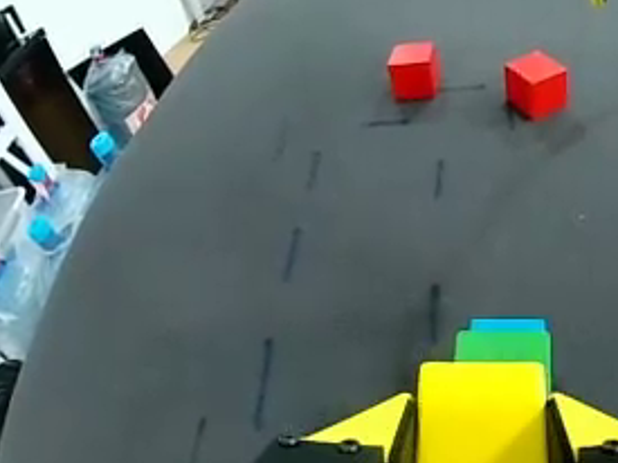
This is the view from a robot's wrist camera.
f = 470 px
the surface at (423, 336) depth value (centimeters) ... 21.3
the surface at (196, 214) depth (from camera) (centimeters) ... 33.0
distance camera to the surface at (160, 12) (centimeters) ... 250.4
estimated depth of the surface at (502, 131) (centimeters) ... 28.0
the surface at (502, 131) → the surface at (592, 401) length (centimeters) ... 18.2
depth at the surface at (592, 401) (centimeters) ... 16.2
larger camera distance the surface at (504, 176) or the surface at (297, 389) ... surface at (504, 176)
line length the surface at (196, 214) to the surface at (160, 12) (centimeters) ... 264.3
